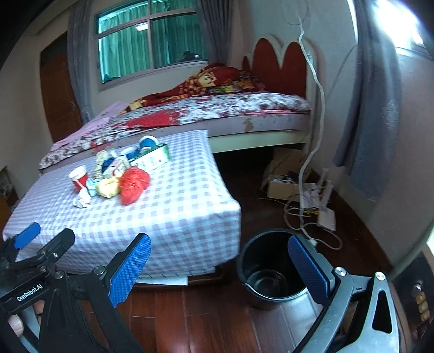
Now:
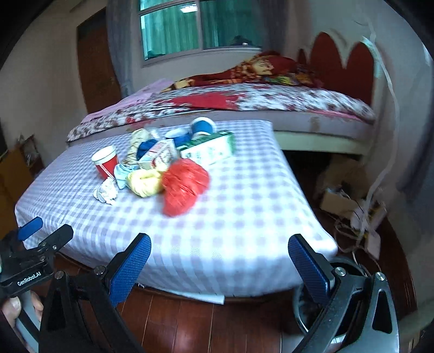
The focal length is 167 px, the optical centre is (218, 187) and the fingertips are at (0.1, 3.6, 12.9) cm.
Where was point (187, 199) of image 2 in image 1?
[134, 191]
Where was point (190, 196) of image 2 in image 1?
[136, 189]
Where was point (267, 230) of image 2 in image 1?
[185, 202]
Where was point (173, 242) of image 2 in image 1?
[127, 220]
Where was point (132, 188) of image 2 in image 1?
[101, 193]
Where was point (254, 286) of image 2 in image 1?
[195, 253]
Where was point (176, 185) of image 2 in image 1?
[127, 183]
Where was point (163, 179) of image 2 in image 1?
[120, 182]
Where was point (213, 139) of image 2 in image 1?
[153, 151]
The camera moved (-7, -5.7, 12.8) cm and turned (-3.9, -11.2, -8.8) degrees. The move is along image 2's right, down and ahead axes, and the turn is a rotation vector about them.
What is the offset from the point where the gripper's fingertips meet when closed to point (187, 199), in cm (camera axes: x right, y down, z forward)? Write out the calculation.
Match in image 1: (134, 191)
Lens distortion: small
Corrected for the turn = (134, 191) rotated by (3.9, 11.2, 8.8) degrees = (173, 170)
Parallax in y = 170 - 199 = -29 px
Pixels from centre = 170 - 187 = -17 px
Depth = (focal length · move down - pixels from centre · move ahead) / parallax = (167 · (-5.7) - (-17) · 12.8) / (-29) = (-951.9 - (-217.6)) / (-29) = -734.3 / (-29) = 25.3 cm
Right of the camera = (x - centre x) · depth / focal length = (187 - 218) · 25.3 / 167 = -4.7 cm
Down from the camera = (y - centre y) · depth / focal length = (199 - 187) · 25.3 / 167 = 1.8 cm
Offset = (right, down, depth) - fingertips = (-4.7, 1.8, 25.3) - (0.1, 3.6, 12.9) = (-4.8, -1.8, 12.4) cm
Between the fingers? no
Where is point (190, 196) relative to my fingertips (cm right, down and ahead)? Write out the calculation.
Match in image 1: (136, 189)
Lens distortion: too large to triangulate
Estimated depth ≈ 24.7 cm
Right of the camera ≈ -4.3 cm
Down from the camera ≈ 1.4 cm
Offset = (right, down, depth) - fingertips = (-4.3, 1.4, 24.7) - (0.1, 3.6, 12.9) = (-4.4, -2.2, 11.8) cm
Between the fingers? no
